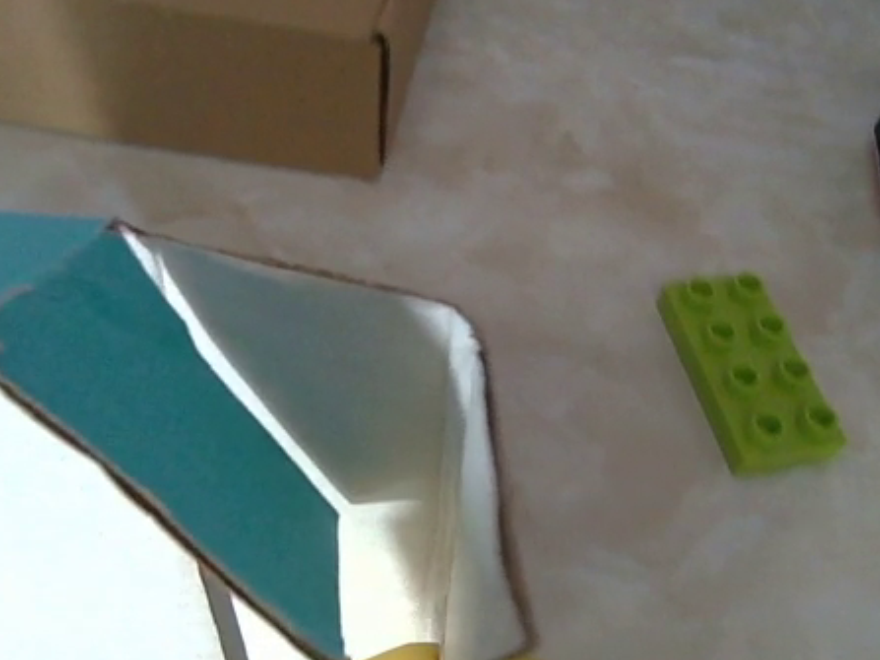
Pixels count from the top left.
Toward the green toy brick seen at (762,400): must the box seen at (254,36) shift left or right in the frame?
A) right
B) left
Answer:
A
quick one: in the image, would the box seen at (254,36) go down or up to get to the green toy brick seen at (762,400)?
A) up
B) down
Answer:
B
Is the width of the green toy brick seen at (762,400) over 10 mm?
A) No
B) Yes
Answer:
B
